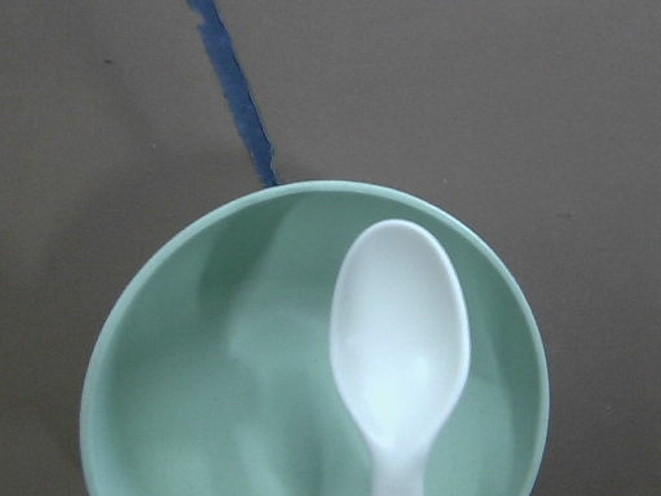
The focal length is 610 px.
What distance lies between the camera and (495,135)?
236 mm

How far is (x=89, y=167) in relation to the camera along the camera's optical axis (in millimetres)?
216

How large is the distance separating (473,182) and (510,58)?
5.1 centimetres

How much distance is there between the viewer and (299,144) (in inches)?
8.88

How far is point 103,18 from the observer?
21.3cm

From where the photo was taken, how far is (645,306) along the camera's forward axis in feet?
0.819

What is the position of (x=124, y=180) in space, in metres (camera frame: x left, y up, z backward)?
(0.073, 0.024, -0.218)

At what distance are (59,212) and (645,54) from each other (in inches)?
9.26

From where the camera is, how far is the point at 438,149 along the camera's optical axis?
0.233 meters

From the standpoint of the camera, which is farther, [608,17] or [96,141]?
[608,17]

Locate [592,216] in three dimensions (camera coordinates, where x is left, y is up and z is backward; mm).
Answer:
(-107, 13, -244)

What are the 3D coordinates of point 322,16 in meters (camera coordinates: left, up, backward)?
(0.003, 0.086, -0.223)

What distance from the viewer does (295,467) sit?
0.221m

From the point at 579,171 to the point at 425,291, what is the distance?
120mm

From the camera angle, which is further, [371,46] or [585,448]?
[585,448]

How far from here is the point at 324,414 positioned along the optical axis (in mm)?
223

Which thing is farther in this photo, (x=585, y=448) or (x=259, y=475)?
(x=585, y=448)

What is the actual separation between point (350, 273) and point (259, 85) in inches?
3.75

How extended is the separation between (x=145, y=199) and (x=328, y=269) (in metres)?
0.070

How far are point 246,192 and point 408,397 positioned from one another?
107mm

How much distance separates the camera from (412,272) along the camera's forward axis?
160 millimetres
